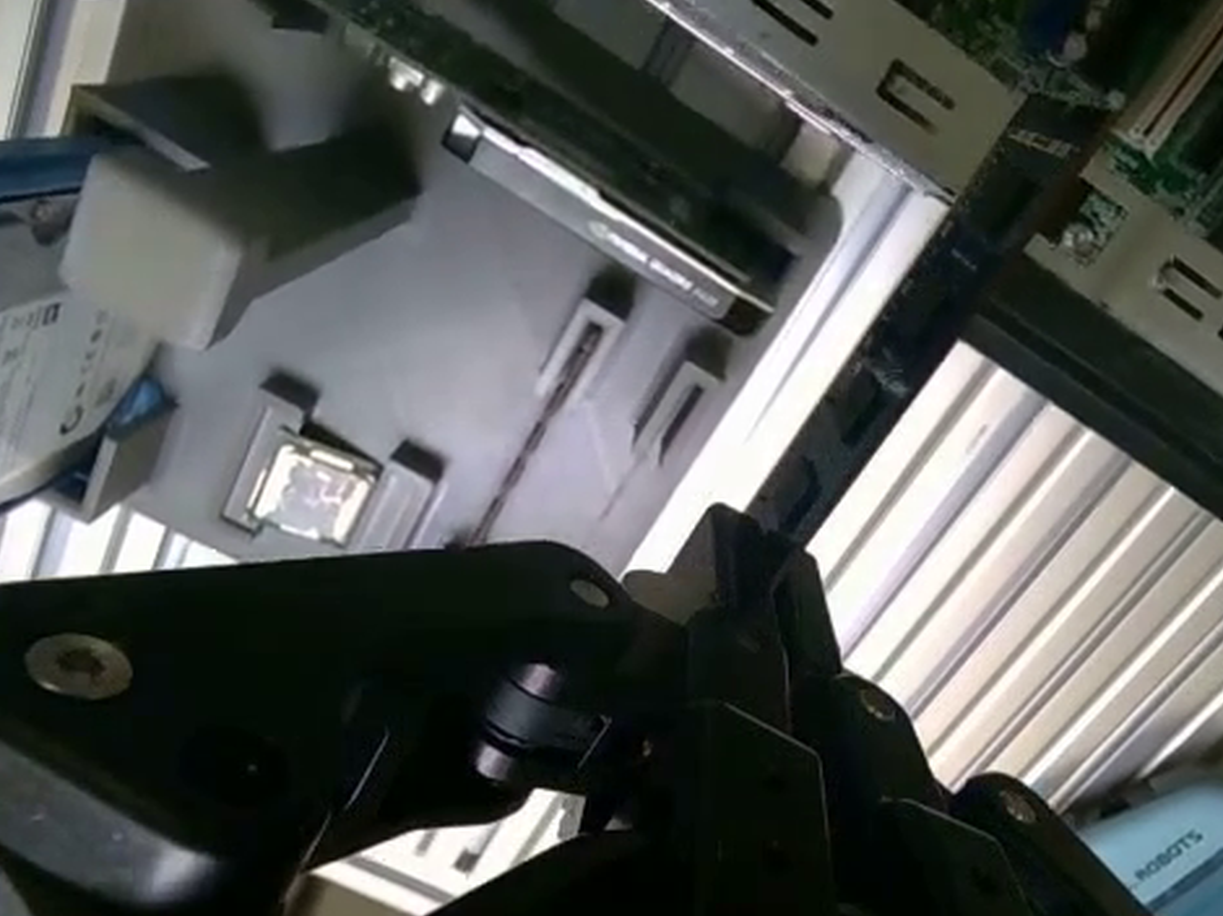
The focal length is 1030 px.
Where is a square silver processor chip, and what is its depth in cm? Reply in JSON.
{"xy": [313, 487], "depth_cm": 34.8}
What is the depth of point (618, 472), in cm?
35.1
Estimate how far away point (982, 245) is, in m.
0.130
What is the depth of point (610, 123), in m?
0.292
